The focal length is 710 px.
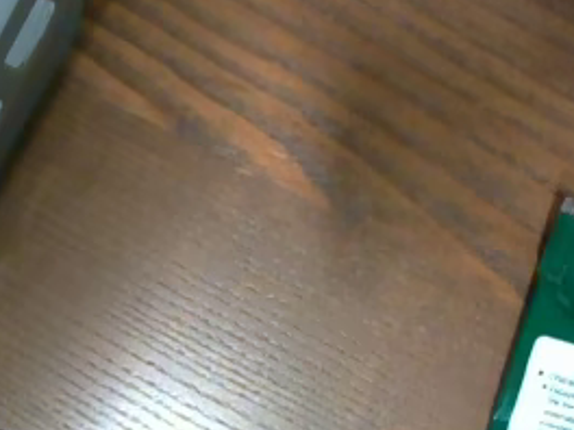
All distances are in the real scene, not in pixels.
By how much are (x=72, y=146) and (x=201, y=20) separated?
6.1cm

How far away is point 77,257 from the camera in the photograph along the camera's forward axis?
0.240m

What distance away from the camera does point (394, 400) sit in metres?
0.230

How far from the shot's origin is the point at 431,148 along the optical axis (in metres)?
0.233

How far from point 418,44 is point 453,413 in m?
0.122

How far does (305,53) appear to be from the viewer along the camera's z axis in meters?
0.237

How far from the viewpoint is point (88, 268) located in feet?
0.786

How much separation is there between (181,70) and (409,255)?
0.322ft

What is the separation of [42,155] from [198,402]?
0.099m

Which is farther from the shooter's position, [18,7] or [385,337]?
[385,337]

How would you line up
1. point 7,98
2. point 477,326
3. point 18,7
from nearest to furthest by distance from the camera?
point 18,7 < point 7,98 < point 477,326

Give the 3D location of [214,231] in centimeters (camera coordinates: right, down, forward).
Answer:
(-2.4, 0.5, 23.7)

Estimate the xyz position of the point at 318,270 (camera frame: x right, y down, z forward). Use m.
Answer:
(0.011, 0.018, 0.234)

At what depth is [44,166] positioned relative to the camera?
24.2cm

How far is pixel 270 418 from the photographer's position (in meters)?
0.233

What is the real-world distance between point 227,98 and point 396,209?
0.068m

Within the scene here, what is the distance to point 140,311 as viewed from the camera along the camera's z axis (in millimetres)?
238

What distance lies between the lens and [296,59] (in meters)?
0.237

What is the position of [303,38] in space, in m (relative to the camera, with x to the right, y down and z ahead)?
(0.006, -0.059, 0.237)

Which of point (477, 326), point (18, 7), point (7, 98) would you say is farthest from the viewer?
point (477, 326)

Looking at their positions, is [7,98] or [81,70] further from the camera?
[81,70]

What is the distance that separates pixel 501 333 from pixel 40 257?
0.511 feet

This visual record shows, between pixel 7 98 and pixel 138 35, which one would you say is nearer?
pixel 7 98
